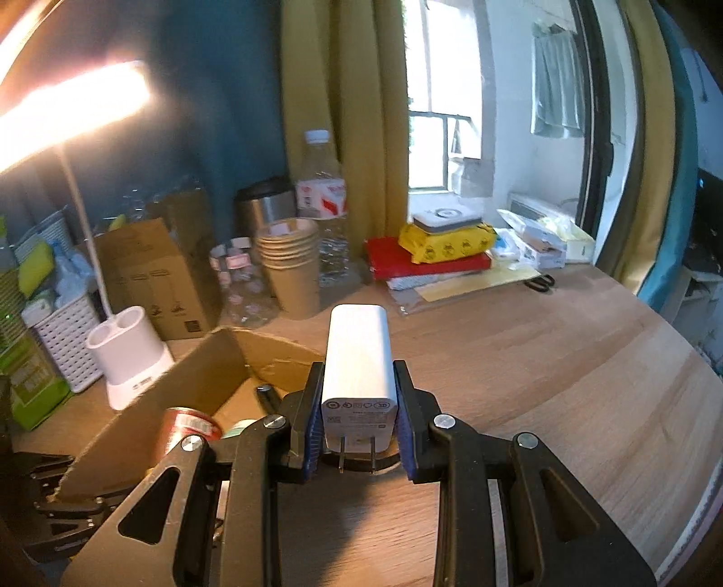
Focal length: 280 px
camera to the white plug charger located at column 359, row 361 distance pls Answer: about 10.6 cm
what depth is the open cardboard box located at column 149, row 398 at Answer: about 16.7 cm
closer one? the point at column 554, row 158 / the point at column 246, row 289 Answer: the point at column 246, row 289
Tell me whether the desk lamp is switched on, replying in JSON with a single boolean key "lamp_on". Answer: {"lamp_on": true}
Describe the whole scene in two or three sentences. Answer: A black two-fingered gripper holds a white plug charger above a wooden table, next to an open cardboard box with a red can inside. Behind it are a lit desk lamp, a stack of paper cups, plastic bottles, and a pile of items including a yellow packet and something red. Yellow and blue curtains hang at the back, with a bright window beyond them.
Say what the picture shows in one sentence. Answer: A gripper is holding a white plug charger over a wooden table cluttered with a cardboard box, paper cups, bottles and a lit lamp.
